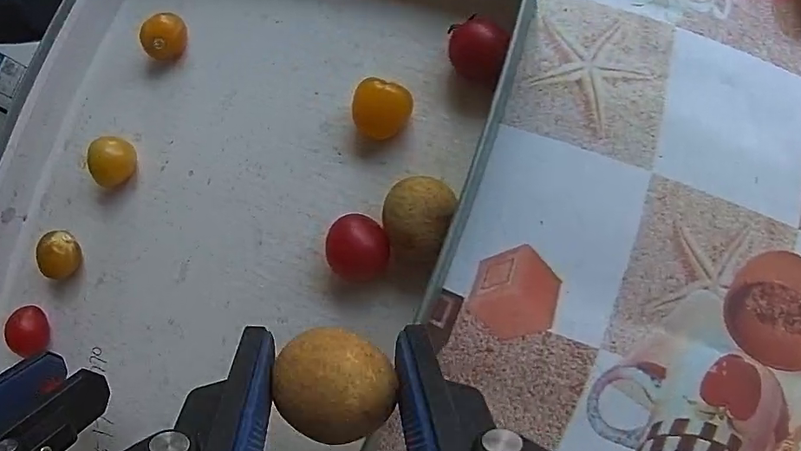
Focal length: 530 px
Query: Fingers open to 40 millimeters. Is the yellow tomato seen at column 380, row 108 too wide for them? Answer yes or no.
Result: no
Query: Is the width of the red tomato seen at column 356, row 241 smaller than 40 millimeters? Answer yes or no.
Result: yes
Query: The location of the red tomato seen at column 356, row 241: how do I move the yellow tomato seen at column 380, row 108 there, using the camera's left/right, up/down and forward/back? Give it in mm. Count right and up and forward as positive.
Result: [-9, -44, -10]
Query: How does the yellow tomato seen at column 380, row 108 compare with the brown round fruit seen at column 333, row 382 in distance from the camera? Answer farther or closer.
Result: farther
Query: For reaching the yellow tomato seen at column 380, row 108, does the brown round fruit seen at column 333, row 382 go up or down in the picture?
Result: up
